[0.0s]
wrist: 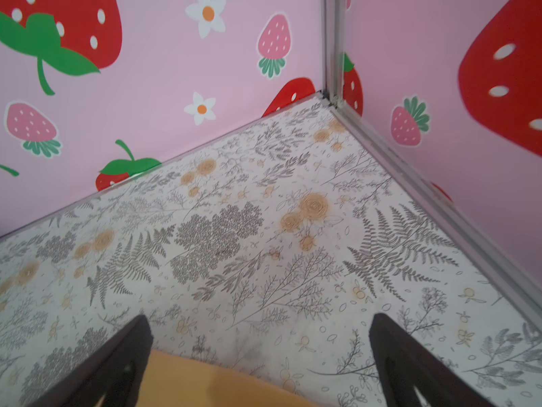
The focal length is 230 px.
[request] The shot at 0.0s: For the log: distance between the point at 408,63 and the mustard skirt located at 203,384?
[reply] about 0.454m
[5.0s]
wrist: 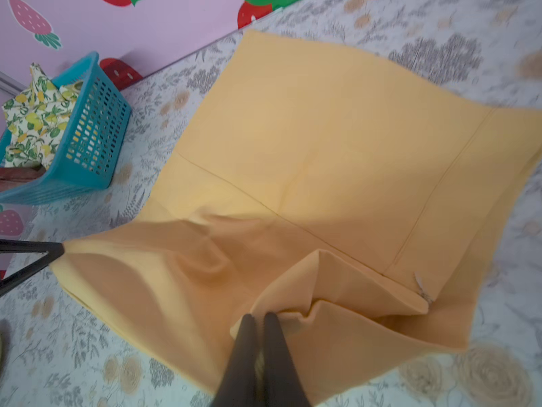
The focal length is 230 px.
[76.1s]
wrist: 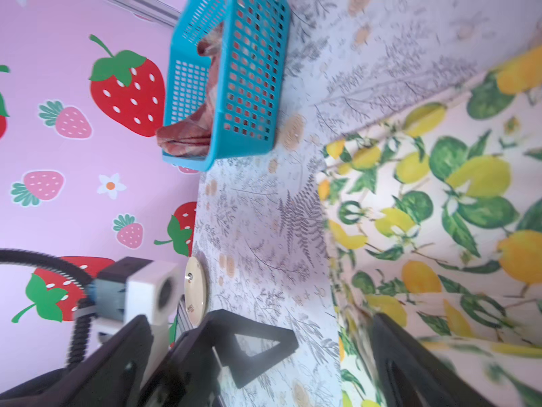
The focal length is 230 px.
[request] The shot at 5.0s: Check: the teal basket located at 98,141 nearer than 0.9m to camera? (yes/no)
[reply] yes
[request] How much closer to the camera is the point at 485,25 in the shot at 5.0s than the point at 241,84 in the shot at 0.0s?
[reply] 0.207m
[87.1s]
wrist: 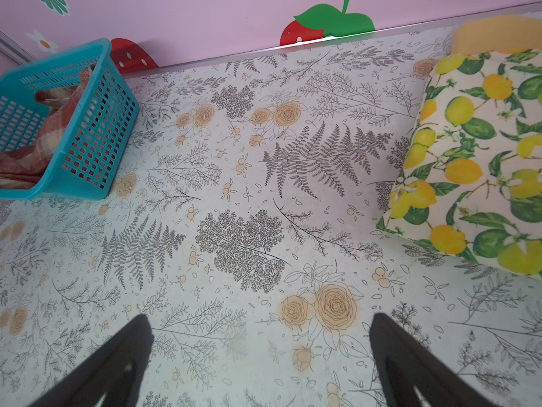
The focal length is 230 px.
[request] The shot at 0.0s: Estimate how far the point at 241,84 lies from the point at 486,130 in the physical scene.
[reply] about 0.375m
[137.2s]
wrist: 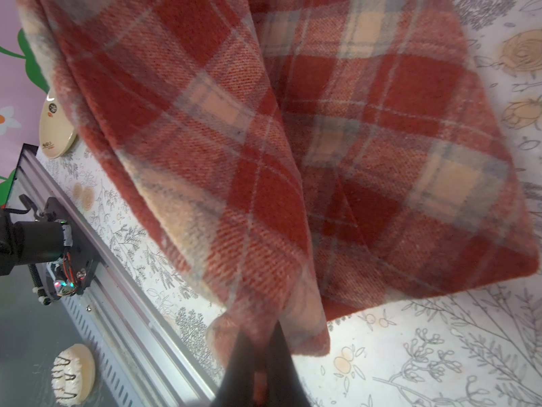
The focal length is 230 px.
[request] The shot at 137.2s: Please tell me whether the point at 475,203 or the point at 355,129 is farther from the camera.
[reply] the point at 355,129
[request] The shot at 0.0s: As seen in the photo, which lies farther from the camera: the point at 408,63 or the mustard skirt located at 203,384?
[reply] the point at 408,63
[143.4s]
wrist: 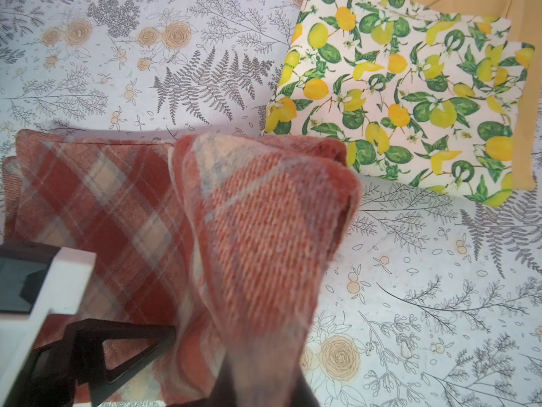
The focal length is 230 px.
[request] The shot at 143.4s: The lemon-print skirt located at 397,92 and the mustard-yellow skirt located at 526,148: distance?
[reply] about 0.144m
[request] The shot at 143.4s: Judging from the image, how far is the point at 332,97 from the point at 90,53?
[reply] about 0.333m
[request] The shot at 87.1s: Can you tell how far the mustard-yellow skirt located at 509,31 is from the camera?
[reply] about 0.245m
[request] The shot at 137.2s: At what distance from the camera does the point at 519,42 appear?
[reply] about 0.159m
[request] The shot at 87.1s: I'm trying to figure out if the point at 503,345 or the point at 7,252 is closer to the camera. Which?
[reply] the point at 503,345
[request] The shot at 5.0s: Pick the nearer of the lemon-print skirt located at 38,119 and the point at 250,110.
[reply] the point at 250,110
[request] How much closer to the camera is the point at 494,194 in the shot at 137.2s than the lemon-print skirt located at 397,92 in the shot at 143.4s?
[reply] 0.086m
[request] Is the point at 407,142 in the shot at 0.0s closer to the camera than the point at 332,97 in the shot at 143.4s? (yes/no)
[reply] no
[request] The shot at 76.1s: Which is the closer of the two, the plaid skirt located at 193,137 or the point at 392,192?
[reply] the point at 392,192
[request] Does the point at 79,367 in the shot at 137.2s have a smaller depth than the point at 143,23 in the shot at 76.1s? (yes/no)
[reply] yes
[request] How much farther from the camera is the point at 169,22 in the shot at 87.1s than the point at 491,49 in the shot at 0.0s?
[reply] 0.174m
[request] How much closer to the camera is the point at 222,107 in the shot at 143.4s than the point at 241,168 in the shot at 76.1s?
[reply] 0.140m
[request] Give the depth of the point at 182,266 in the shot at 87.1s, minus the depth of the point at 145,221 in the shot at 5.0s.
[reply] -0.047m
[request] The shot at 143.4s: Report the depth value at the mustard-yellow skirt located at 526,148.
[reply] about 0.243m
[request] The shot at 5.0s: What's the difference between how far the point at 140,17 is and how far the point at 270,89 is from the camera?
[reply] about 0.114m
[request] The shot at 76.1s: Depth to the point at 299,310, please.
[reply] about 0.279m
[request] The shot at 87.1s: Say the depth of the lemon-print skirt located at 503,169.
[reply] about 0.186m
